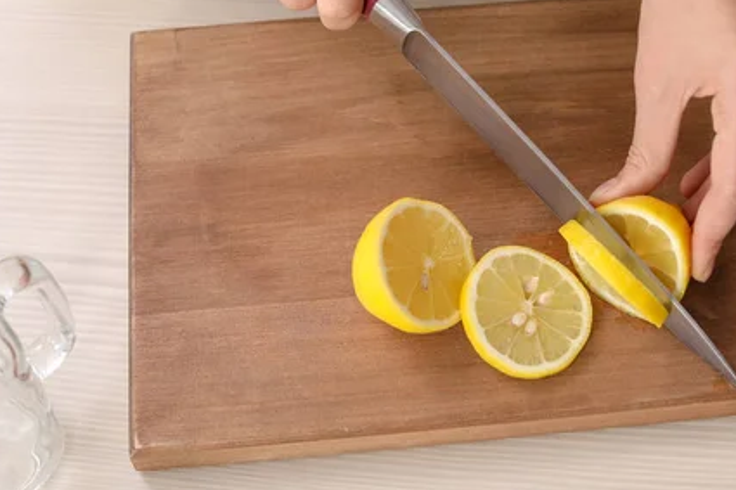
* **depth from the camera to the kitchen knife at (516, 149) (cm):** 83.2
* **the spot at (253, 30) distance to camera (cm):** 88.4
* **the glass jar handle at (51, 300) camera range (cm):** 76.1
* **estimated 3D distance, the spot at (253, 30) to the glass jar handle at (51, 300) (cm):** 18.7
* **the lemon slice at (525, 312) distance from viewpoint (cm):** 80.0
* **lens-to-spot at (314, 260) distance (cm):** 82.4
